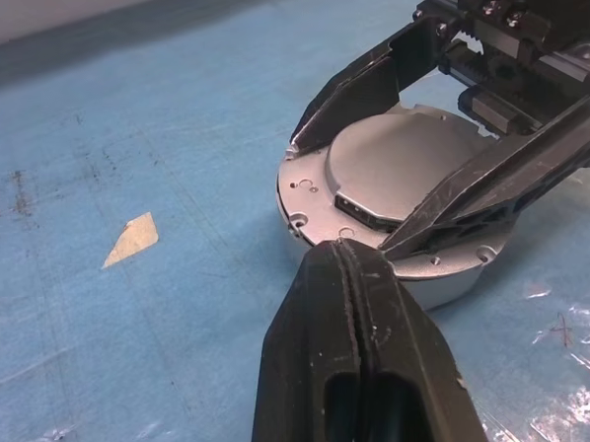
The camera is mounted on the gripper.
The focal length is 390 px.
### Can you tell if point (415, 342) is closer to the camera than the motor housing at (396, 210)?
Yes.

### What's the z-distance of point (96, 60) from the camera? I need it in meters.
0.380 meters.

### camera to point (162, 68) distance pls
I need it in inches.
13.7 inches.

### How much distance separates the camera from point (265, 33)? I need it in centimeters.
38.3 centimeters.

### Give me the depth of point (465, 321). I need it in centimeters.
14.6 centimeters.

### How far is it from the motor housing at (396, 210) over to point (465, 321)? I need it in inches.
2.0 inches.

